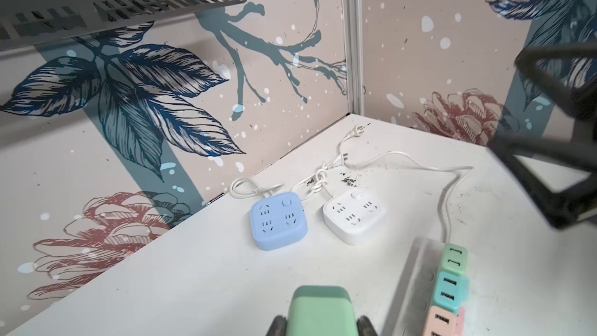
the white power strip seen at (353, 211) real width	0.098 m.
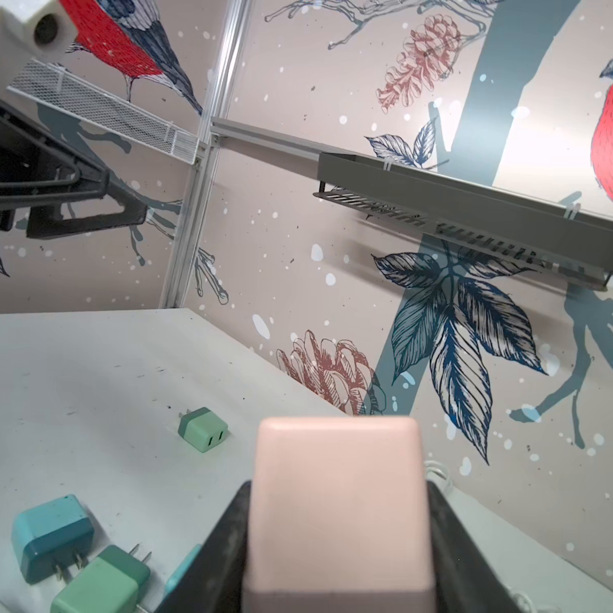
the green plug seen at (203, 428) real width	0.056 m.
